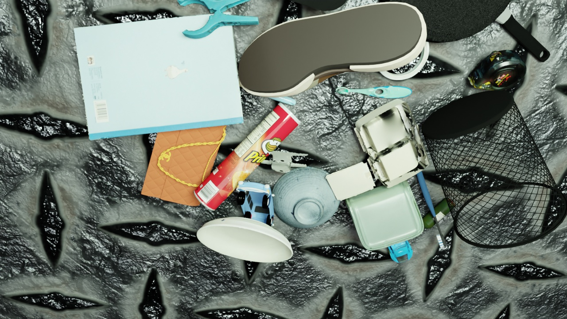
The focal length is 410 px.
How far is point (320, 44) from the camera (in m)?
0.59
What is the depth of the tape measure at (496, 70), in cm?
68.0
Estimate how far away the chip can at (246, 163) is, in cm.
70.2
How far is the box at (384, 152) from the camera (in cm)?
73.2
